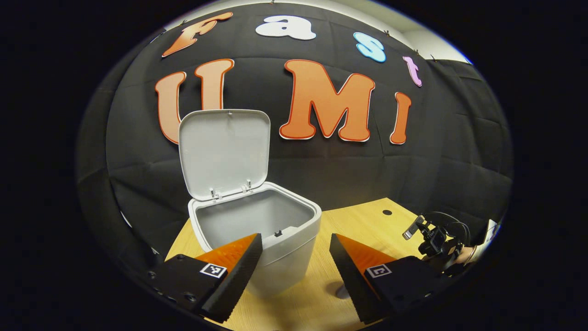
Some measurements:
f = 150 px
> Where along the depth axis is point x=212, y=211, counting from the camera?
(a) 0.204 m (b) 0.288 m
b
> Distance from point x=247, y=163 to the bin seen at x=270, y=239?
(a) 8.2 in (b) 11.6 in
a
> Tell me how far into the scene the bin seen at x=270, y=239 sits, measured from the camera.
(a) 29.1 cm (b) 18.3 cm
b
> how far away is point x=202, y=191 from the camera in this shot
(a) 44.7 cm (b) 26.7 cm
b
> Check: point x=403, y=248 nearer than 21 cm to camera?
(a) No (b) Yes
a
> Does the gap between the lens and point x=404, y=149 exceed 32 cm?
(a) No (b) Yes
b
